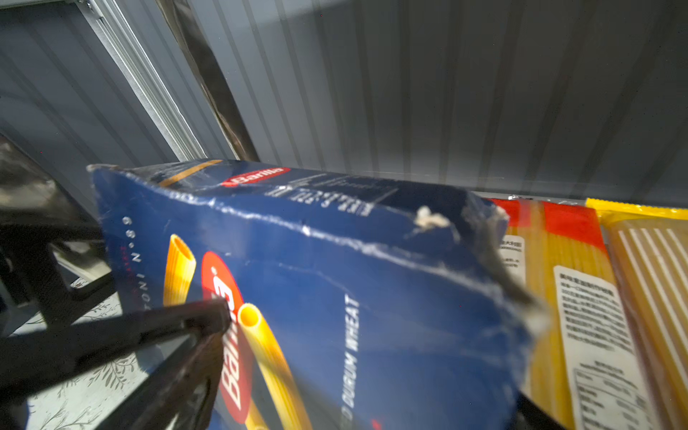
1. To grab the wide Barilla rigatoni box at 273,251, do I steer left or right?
For the wide Barilla rigatoni box at 273,251, it's left.
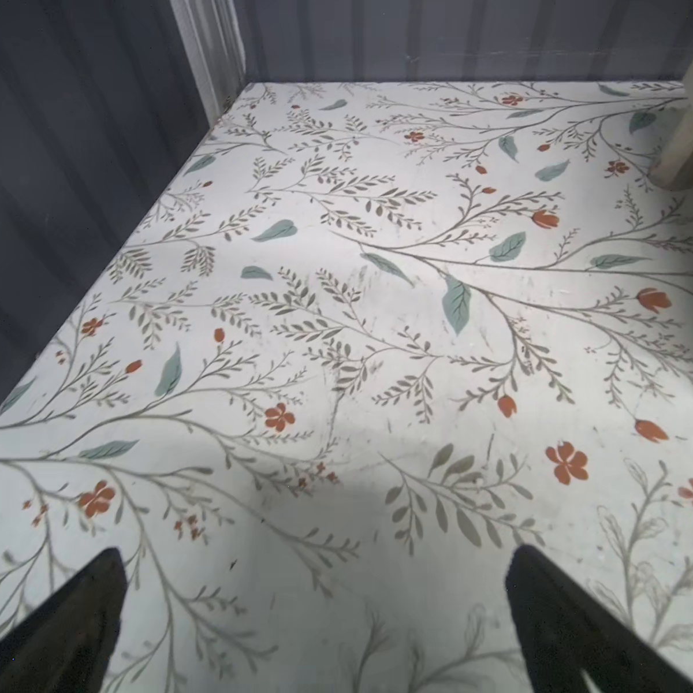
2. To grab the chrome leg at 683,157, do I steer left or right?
For the chrome leg at 683,157, it's right.
